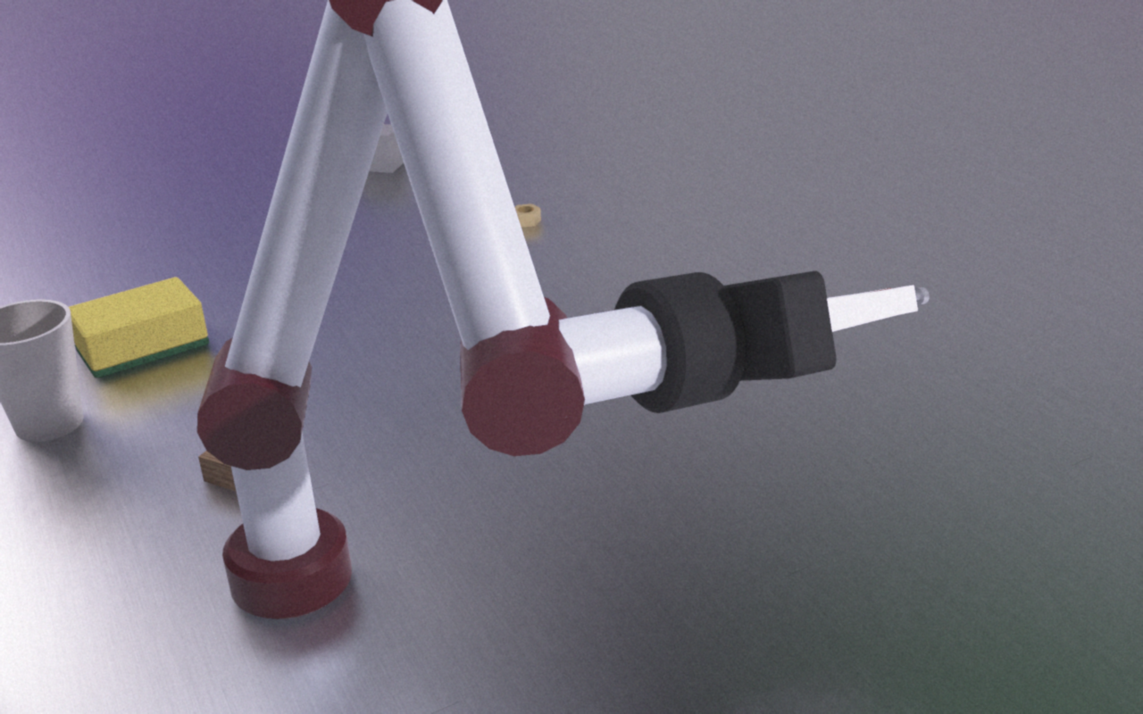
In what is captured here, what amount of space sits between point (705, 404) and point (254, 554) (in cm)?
35.6

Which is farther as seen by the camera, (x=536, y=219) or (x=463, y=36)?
(x=463, y=36)

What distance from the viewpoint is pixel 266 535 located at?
727mm

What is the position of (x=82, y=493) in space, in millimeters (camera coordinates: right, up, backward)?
(-339, -95, -865)

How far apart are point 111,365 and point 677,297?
58.0cm

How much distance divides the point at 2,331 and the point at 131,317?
106mm

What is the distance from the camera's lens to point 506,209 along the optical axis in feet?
1.92

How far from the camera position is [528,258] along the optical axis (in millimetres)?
591

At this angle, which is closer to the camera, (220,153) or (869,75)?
(220,153)

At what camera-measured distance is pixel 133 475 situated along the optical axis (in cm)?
88.2

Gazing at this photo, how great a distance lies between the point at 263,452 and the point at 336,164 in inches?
6.74

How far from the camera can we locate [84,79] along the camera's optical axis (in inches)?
68.32

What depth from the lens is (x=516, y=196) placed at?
4.271ft

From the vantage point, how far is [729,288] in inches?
24.75

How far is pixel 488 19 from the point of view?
1933 mm

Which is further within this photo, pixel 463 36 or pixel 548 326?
pixel 463 36

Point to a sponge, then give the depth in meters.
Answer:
(137,327), 1.005 meters

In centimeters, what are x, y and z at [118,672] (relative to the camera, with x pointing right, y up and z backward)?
(-25.8, -18.0, -71.0)

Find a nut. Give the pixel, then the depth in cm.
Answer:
(528,215), 122.6 cm
